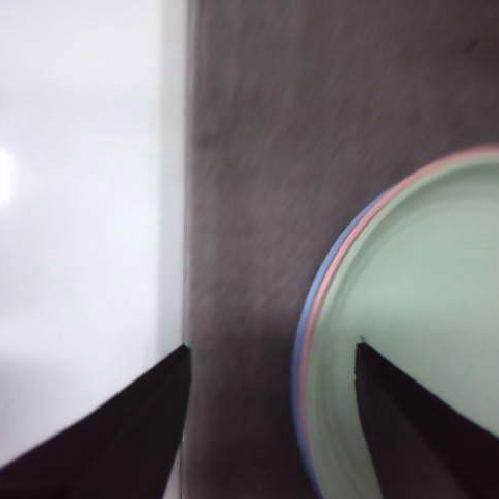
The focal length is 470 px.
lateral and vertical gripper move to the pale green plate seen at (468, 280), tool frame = Right 0.102 meters; down 0.033 meters
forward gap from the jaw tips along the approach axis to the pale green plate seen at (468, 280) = 0.120 meters
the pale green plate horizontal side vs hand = Right
